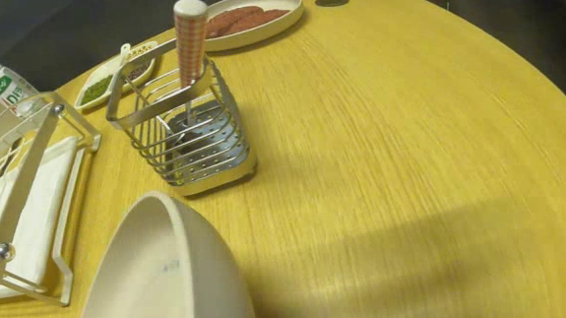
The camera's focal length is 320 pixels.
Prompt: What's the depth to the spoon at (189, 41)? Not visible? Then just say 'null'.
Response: Roughly 0.134 metres from the viewpoint.

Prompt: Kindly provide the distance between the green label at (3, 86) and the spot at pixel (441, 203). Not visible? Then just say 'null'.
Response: Around 0.589 metres.

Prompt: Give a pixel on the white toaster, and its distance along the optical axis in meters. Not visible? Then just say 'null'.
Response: null

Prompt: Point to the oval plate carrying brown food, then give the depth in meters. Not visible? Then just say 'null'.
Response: (252, 18), 0.456 metres

